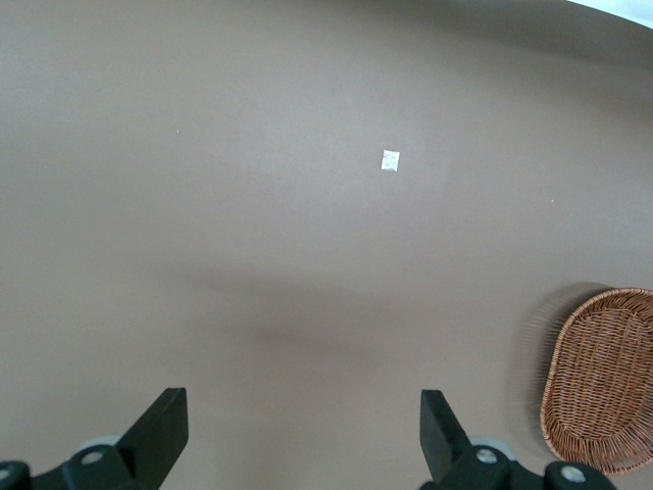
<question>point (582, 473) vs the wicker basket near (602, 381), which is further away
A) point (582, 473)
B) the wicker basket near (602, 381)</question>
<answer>B</answer>
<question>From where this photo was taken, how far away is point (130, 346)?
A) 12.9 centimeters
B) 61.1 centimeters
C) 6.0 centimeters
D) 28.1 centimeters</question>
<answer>B</answer>
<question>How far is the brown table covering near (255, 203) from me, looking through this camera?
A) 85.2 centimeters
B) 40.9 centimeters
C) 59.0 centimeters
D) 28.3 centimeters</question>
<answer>C</answer>
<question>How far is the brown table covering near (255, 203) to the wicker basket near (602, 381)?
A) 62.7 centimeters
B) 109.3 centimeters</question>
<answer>A</answer>
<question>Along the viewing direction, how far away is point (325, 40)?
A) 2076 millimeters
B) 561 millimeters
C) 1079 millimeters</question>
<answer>B</answer>
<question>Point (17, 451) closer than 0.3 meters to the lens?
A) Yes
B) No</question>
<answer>B</answer>
